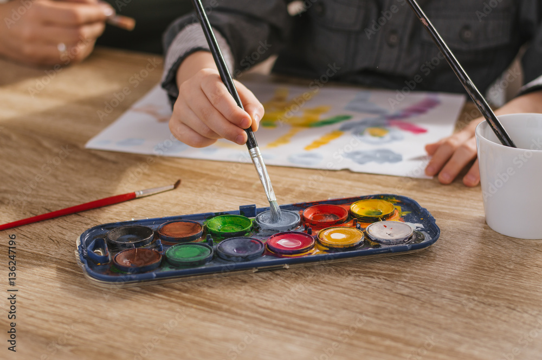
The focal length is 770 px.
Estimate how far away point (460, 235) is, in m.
0.534
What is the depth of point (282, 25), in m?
0.820
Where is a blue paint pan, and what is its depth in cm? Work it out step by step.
Location: (240, 249)
Edge pixels: (216, 250), (264, 248)
Span in pixels = sqrt((264 - 216)^2 + (250 - 248)^2) = 48 px
Real span ≈ 3.1 cm
Depth = focal length * real span / span in pixels = 770 * 3.1 / 48 = 49.7 cm
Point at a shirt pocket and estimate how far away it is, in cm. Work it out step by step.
Location: (471, 31)
Edge pixels: (422, 30), (512, 31)
Span in pixels = sqrt((512 - 422)^2 + (31 - 30)^2) = 90 px
Real span ≈ 9.3 cm
Depth = focal length * real span / span in pixels = 770 * 9.3 / 90 = 79.6 cm
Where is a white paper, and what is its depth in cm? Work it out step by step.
Location: (305, 130)
Edge pixels: (86, 146), (452, 127)
Span in pixels = sqrt((452 - 86)^2 + (146 - 127)^2) = 366 px
Real span ≈ 33.2 cm
Depth = focal length * real span / span in pixels = 770 * 33.2 / 366 = 69.8 cm
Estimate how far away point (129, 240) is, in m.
0.515
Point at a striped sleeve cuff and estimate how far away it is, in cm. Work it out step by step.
Location: (185, 49)
Edge pixels: (161, 84), (218, 32)
Span in pixels = sqrt((218 - 161)^2 + (84 - 32)^2) = 77 px
Real span ≈ 7.1 cm
Depth = focal length * real span / span in pixels = 770 * 7.1 / 77 = 71.0 cm
